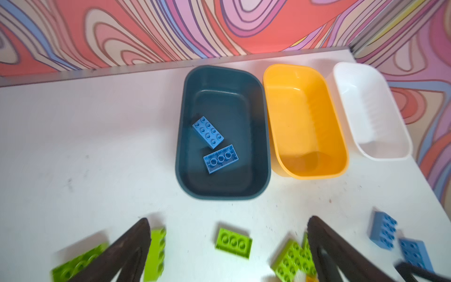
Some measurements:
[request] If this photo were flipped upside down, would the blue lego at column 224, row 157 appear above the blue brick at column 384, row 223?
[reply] No.
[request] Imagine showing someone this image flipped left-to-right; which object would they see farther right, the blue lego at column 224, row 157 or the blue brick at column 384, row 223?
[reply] The blue lego.
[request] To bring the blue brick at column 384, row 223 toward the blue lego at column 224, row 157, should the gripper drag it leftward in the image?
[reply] Yes.
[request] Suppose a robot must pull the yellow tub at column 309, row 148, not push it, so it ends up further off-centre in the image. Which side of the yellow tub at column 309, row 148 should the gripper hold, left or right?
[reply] Right.
